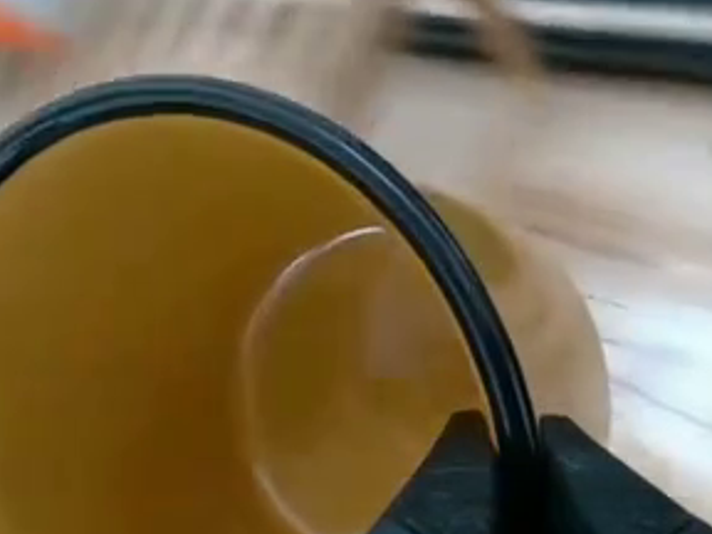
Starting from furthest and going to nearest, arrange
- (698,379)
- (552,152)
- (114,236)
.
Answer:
(552,152), (698,379), (114,236)

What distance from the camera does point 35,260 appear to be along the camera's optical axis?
14.7 centimetres

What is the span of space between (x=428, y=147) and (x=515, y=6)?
3.78 inches

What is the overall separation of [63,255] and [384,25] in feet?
0.77

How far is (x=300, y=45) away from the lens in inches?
13.24

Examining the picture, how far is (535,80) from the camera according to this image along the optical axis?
469mm

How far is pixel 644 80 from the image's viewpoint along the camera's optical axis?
1.426 feet

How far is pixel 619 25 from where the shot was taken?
0.44 m

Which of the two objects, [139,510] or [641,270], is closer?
[139,510]

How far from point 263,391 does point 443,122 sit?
1.150ft

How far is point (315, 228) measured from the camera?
6.28 inches

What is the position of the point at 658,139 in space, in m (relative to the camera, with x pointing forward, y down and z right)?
(0.421, -0.068, 0.163)

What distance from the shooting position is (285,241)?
0.16m

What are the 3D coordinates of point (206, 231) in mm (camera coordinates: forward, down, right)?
(154, -6, -27)

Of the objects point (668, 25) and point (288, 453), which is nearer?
point (288, 453)

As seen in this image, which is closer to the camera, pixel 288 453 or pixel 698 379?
pixel 288 453

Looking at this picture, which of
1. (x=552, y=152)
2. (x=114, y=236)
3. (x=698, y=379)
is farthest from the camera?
(x=552, y=152)

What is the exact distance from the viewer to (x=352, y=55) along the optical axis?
0.34m

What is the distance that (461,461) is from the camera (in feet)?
0.28

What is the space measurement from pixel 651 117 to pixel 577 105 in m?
0.04

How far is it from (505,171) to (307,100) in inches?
6.74

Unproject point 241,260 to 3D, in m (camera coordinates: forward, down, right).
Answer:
(0.162, -0.001, -0.022)

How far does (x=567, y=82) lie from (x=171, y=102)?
0.38 metres
